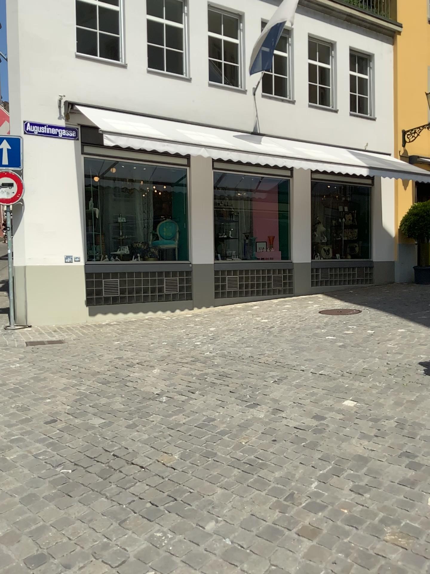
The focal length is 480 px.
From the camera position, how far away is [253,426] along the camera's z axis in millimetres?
3424

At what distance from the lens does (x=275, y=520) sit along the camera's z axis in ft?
7.48

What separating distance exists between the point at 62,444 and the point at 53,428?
318mm

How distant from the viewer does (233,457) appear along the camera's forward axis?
2936mm

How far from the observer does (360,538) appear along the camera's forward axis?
2.14 metres

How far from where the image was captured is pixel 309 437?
10.6 ft

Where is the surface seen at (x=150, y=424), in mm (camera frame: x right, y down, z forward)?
(-486, 1022, 3520)

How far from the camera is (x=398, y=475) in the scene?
8.85 ft

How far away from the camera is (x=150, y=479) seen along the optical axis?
2670 millimetres

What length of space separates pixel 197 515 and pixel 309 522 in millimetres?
538

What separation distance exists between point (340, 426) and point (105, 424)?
1.71 m

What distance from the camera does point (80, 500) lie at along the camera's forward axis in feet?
8.11

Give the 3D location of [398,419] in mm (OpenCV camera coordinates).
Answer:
(1354, 991, 3529)

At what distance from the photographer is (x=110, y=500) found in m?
2.47

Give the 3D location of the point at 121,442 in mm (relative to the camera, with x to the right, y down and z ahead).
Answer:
(-637, 1048, 3195)
